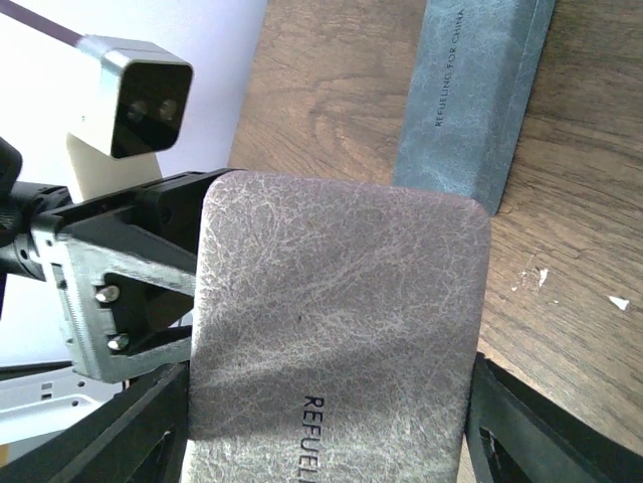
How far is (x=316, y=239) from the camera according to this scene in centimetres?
8.1

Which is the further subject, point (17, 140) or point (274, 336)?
point (17, 140)

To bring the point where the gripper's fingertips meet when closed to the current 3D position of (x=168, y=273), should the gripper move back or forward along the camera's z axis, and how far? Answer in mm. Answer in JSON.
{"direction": "forward", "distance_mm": 44}

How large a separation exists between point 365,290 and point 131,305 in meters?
0.11

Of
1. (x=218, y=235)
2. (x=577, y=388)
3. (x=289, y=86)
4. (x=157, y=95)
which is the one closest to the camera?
(x=218, y=235)

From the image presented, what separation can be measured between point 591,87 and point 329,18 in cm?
28.8

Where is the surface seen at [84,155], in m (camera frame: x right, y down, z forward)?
(-0.102, -0.037, 0.169)

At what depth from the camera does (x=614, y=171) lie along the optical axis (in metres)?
0.19

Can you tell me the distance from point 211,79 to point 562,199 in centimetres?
55.3

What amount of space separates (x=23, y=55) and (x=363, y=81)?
1.475 feet

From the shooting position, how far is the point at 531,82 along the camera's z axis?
0.720ft

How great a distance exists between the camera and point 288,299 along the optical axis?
0.273 ft

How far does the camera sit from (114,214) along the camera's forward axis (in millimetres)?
170

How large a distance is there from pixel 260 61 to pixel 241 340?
1.766 ft

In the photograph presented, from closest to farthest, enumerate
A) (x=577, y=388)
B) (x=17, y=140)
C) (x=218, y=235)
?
(x=218, y=235)
(x=577, y=388)
(x=17, y=140)

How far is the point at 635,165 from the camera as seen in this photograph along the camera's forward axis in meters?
0.18

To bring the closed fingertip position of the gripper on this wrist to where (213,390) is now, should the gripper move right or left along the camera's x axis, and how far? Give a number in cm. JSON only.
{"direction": "left", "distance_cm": 2.5}

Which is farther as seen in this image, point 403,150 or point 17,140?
point 17,140

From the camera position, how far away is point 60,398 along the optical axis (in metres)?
0.37

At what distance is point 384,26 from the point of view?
1.091 feet

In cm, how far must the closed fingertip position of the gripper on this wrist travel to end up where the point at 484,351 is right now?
17.7

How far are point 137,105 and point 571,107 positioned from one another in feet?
0.70

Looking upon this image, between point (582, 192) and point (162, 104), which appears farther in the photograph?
point (582, 192)

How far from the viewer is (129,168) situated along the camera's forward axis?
0.19 meters

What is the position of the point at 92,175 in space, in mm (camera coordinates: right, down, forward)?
(-102, -30, 175)

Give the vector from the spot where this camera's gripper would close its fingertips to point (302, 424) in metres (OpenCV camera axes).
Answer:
(-0.005, 0.006, -0.009)

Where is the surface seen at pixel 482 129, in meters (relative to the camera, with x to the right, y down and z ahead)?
(0.088, -0.060, 0.210)
